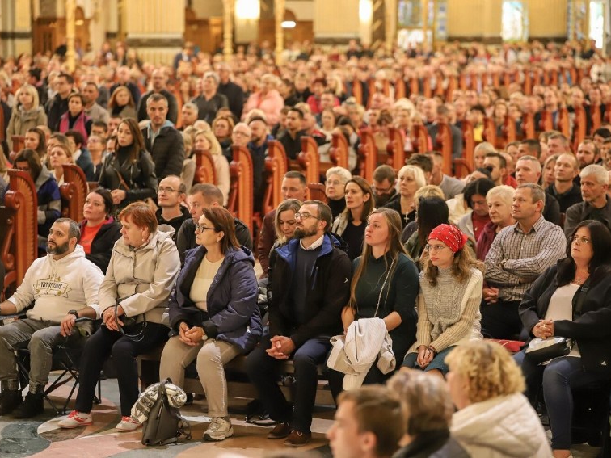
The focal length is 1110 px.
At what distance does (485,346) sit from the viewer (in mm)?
3970

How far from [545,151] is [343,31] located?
22.4 m

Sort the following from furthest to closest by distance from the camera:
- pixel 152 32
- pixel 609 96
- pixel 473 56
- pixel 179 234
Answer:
pixel 473 56
pixel 152 32
pixel 609 96
pixel 179 234

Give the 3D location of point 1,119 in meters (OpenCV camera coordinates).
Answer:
(-3.88, -1.40, 14.14)

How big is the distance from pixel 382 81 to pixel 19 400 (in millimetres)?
16282

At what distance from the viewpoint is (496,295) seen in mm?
6476

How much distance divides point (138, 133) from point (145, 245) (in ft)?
7.31

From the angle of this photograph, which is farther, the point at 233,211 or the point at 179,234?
the point at 233,211

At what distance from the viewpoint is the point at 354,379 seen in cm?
578

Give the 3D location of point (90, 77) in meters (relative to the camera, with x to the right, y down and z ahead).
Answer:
(-3.24, -2.29, 16.71)

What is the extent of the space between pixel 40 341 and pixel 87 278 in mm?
496

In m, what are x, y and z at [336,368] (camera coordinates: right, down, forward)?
(0.16, 0.73, 5.79)

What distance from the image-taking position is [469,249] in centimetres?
624

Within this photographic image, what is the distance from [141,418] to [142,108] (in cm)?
648

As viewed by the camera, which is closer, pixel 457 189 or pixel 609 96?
pixel 457 189

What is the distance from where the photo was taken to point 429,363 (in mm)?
5785

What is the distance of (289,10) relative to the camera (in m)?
36.5

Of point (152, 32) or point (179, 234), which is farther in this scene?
point (152, 32)

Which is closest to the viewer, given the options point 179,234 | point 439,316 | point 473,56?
point 439,316

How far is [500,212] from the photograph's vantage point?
6858 mm

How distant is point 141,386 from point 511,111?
9.30 metres

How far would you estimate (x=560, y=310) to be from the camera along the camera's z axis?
18.9 ft

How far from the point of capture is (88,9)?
29926mm
